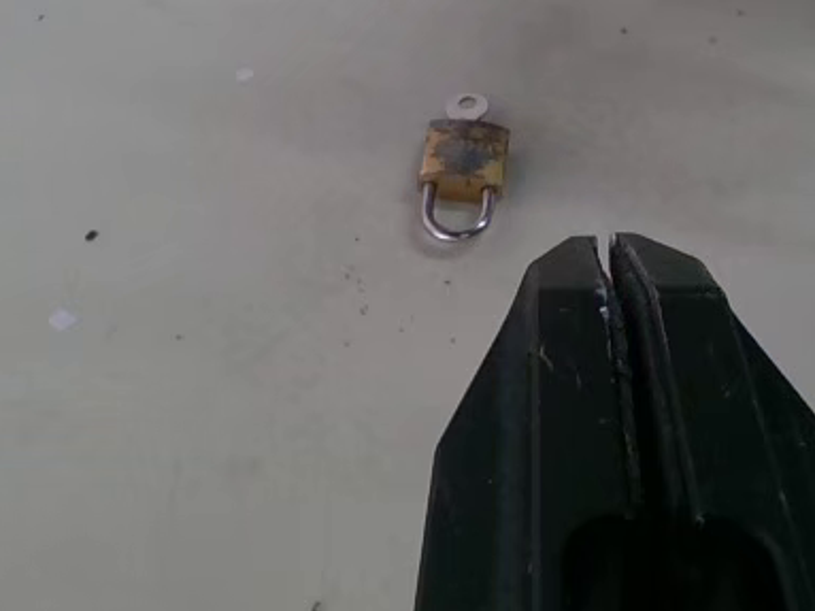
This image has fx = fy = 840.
> what is distance of the brass padlock to the camera
I need it in millimeters.
Around 235 mm
> Estimate the brass padlock's real width, not how big it looks in the image. I need it in millimeters.
Around 22 mm
